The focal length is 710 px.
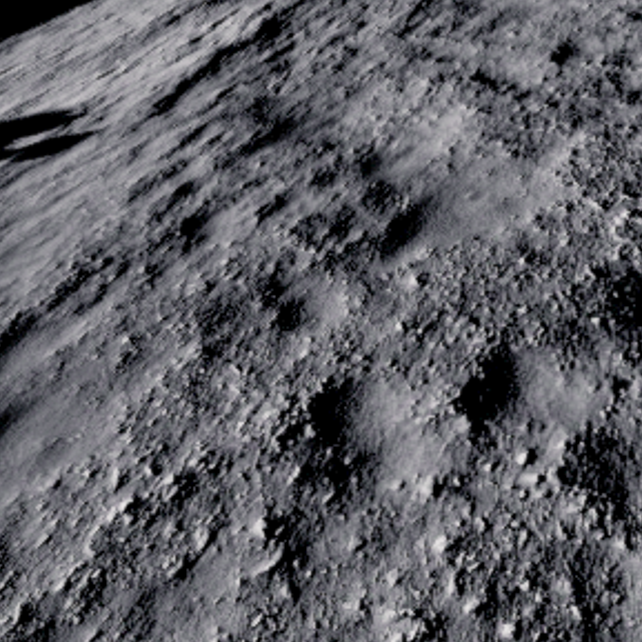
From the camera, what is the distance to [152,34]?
22048 mm

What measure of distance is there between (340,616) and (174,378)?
2.65 meters

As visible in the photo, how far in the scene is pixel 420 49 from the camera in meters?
10.6

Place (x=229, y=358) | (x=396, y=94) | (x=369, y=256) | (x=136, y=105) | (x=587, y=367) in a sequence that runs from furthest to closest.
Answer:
(x=136, y=105), (x=396, y=94), (x=369, y=256), (x=229, y=358), (x=587, y=367)

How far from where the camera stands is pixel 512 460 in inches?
153

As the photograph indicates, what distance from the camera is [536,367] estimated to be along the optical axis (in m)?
4.38

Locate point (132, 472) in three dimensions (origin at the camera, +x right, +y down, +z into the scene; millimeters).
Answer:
(-1231, 961, 4935)

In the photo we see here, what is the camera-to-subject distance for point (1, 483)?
536 centimetres

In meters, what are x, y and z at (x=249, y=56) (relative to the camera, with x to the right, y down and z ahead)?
(-1.49, -5.60, 14.51)

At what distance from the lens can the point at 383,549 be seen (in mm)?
3736

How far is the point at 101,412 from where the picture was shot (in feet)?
18.5

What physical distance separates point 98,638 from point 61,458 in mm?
1699

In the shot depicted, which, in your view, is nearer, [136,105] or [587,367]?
[587,367]

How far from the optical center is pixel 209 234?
7.74 metres

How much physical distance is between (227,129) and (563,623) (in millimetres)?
9113

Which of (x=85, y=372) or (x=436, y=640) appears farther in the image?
(x=85, y=372)

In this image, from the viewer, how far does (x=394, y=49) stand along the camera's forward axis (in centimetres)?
1109

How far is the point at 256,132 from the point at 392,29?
376 centimetres

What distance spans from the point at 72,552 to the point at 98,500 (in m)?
0.37

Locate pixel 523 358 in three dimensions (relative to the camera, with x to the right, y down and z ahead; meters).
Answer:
(1.29, 0.22, 4.49)

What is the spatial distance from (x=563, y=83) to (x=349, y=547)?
19.8 feet

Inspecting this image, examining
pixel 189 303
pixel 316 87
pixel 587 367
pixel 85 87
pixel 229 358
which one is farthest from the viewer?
pixel 85 87
